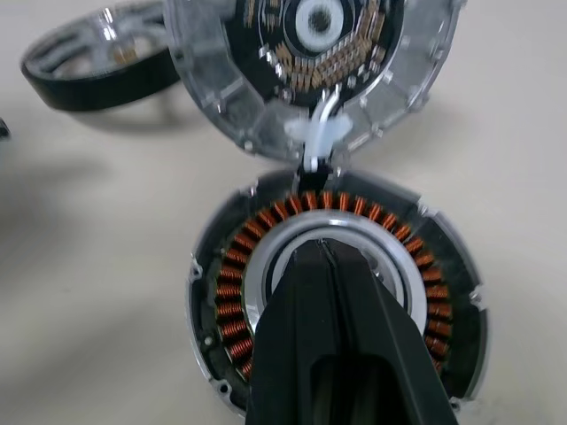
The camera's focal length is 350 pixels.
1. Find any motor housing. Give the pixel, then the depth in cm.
(232, 297), 10.9 cm
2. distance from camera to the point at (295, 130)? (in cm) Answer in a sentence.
The camera sees the point at (295, 130) at a depth of 11.9 cm.
